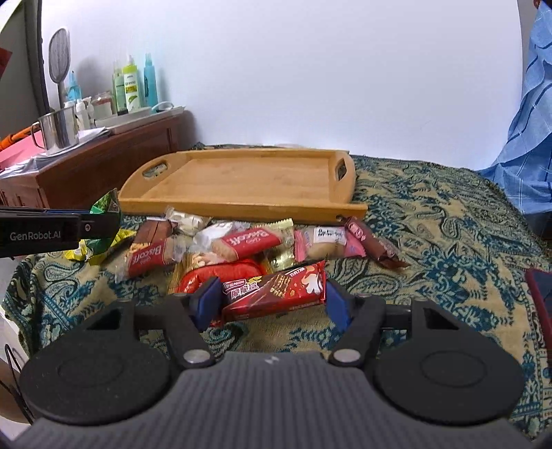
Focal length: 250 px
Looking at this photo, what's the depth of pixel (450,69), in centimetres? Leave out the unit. 46.1
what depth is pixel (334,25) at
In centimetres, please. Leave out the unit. 50.5
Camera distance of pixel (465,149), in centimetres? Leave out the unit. 54.6
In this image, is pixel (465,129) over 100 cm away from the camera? No
